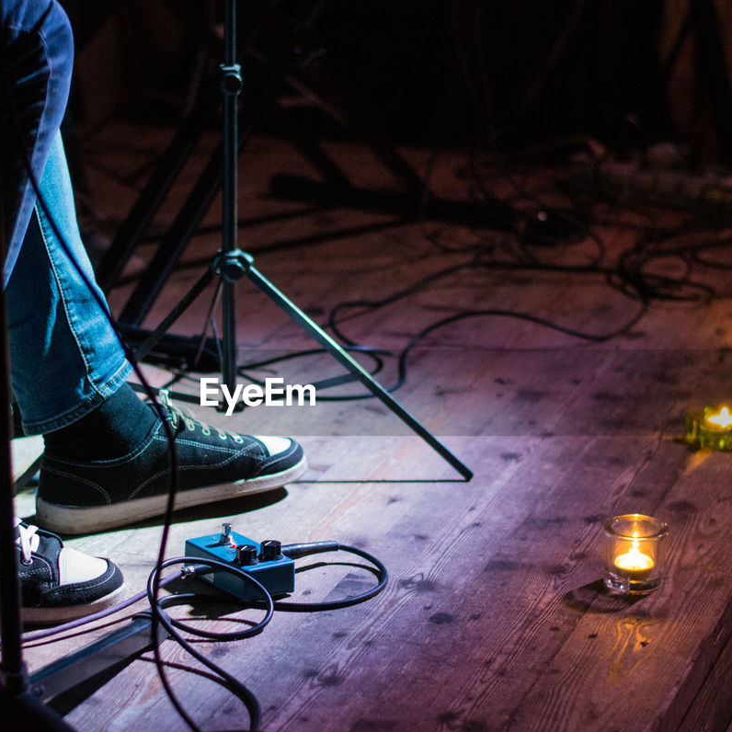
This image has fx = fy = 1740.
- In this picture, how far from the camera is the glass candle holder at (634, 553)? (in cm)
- Somewhere near 159.9cm.
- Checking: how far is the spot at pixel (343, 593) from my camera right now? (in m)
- Estimated at 1.591m.
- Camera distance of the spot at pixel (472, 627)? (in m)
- That's 1.534m.
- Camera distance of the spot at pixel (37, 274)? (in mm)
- 1579mm or so.
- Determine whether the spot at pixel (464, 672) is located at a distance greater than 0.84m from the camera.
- Yes
